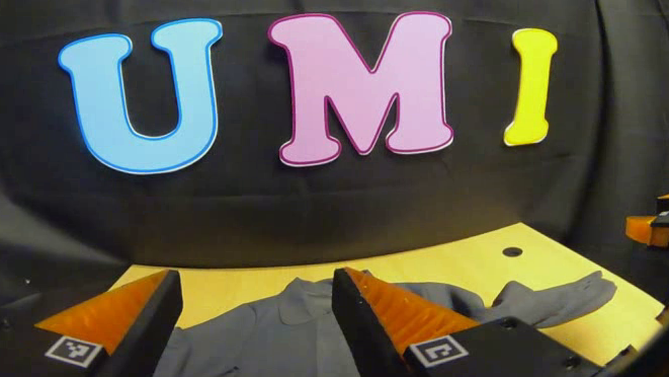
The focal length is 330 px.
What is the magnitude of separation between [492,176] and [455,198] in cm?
10.6

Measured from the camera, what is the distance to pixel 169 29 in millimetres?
433

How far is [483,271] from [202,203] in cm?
62.8

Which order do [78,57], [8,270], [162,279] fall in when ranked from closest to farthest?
[162,279], [78,57], [8,270]

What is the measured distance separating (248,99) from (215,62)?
9.5 centimetres

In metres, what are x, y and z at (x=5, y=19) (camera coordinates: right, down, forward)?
(-0.666, -0.366, 0.310)

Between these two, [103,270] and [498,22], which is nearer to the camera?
[498,22]

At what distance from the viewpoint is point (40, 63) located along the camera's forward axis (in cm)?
38.5

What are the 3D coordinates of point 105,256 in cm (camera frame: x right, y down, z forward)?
(-54.8, 22.7, 65.2)

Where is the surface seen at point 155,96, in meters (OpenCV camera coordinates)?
(-0.309, -0.175, 0.478)

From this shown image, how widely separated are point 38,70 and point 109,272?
0.58m

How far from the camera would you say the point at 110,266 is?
66.6 cm

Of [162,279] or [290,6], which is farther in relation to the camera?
[290,6]

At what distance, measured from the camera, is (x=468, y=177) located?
0.68m

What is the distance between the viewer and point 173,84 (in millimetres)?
477

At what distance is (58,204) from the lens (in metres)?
0.53

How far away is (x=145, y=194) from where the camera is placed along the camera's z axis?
56.1 cm

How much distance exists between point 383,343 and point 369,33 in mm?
552

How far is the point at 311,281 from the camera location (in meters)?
0.69

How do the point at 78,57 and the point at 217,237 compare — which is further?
the point at 217,237

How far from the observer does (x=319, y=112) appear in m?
0.55

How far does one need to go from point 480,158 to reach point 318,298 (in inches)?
18.37

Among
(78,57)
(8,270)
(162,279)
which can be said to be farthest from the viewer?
(8,270)
